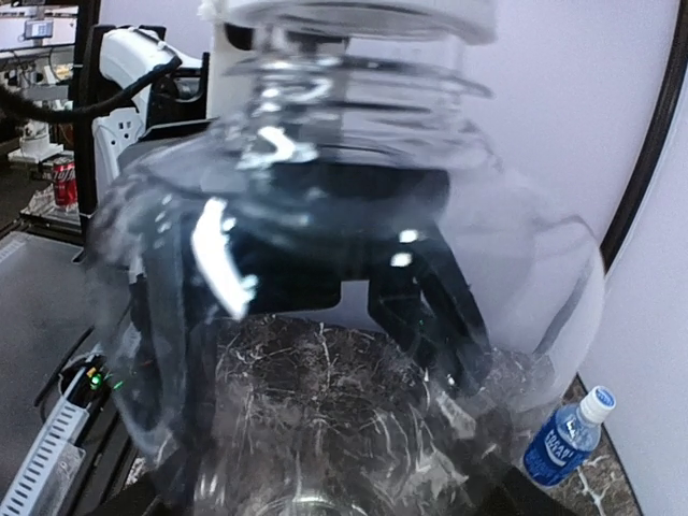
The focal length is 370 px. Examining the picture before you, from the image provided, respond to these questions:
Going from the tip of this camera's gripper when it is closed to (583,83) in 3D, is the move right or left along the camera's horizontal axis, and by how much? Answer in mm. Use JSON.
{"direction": "right", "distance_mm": 416}

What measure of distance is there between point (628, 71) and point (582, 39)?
0.12m

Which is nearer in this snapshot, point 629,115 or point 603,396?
point 603,396

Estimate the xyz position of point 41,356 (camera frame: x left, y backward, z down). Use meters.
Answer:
(0.416, -0.397, 0.139)

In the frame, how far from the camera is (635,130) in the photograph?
0.49 metres

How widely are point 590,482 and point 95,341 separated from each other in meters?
0.77

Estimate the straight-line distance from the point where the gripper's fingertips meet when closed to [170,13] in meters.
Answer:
0.63

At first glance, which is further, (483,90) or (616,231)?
(616,231)

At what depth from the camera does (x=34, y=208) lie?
68.6 cm

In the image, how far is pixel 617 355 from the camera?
526mm

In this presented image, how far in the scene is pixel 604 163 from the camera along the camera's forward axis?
0.53 m

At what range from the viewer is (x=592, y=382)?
0.57 metres

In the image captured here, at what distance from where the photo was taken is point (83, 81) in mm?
325

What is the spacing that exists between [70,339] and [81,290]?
0.12m

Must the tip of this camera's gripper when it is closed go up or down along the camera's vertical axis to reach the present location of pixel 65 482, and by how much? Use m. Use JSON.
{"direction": "down", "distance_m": 0.189}

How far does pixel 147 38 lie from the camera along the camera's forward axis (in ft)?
0.94

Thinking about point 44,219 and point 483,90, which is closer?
point 483,90

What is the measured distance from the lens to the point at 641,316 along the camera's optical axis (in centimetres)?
48.9

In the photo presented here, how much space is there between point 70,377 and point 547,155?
802 mm

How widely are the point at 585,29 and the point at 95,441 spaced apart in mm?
908

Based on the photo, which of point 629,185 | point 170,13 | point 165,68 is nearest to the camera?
point 165,68

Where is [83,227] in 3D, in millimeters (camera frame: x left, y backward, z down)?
(488, -603, -61)

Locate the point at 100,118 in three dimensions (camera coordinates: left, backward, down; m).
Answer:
(0.273, -0.350, -0.163)

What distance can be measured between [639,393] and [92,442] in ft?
2.66

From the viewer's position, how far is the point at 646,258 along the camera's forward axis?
0.50 metres

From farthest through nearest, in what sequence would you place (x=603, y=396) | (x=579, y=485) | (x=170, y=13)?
(x=170, y=13) → (x=579, y=485) → (x=603, y=396)

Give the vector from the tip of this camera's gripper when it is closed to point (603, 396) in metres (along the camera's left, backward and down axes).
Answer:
(-0.254, -0.172, 0.078)
